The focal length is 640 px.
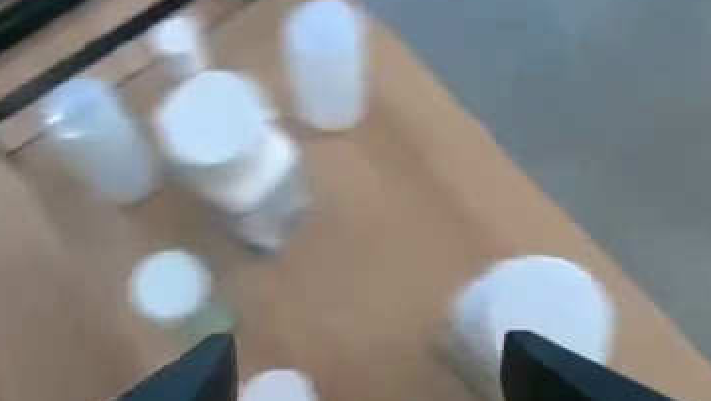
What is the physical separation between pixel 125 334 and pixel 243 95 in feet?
0.867

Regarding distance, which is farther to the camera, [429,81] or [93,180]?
[429,81]

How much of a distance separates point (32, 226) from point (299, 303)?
28.2cm

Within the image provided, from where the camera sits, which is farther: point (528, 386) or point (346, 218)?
point (346, 218)

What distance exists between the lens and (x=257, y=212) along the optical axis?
0.250m

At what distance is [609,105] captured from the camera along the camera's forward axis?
1447mm

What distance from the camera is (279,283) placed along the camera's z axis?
29.0 cm

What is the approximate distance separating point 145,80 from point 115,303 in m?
0.180

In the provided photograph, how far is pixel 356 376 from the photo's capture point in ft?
0.897

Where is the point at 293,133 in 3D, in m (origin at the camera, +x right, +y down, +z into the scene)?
(-0.032, -0.033, 0.322)

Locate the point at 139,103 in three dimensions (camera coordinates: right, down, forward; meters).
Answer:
(-0.113, -0.050, 0.330)

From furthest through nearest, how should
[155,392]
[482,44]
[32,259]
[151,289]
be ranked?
1. [482,44]
2. [32,259]
3. [151,289]
4. [155,392]

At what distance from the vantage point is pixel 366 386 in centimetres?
27.2

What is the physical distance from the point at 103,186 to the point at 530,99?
1283 mm

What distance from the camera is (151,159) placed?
315 millimetres

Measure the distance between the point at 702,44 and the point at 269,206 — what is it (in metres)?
1.533

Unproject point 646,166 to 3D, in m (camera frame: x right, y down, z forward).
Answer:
(0.608, -0.068, 1.384)

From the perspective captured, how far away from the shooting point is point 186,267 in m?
0.231

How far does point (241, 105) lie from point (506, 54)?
1.365m

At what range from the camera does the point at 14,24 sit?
53.0 cm

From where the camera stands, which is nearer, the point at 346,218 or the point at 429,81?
the point at 346,218

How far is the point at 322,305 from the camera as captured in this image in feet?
0.938

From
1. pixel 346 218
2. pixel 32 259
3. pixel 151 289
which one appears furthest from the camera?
pixel 32 259
